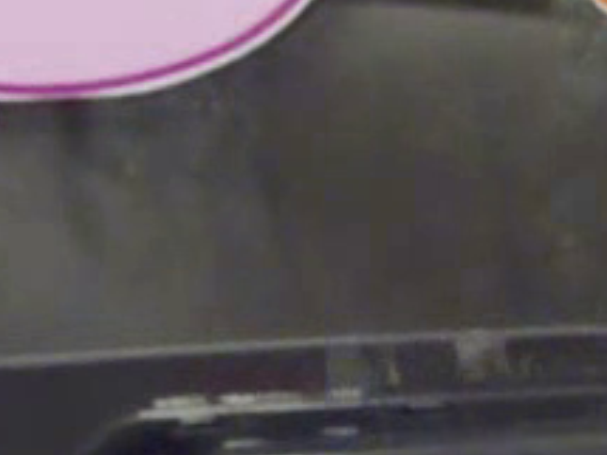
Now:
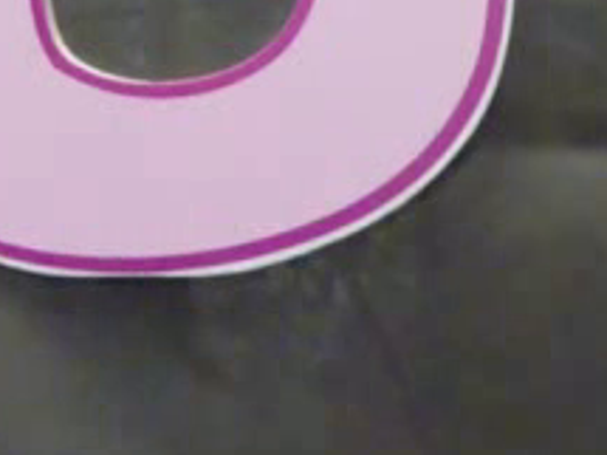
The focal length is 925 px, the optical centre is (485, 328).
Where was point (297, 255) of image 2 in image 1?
[188, 78]
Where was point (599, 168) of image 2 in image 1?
[409, 18]
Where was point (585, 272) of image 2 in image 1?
[386, 91]
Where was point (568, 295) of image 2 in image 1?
[374, 106]
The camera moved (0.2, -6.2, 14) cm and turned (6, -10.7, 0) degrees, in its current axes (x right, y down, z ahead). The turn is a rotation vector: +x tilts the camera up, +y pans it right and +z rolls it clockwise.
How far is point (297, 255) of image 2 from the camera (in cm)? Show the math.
In image 1: (188, 78)
Lens distortion: too large to triangulate
Depth ≈ 27.9 cm
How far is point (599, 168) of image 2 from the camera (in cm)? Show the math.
In image 1: (409, 18)
Lens distortion: too large to triangulate
Depth ≈ 27.6 cm
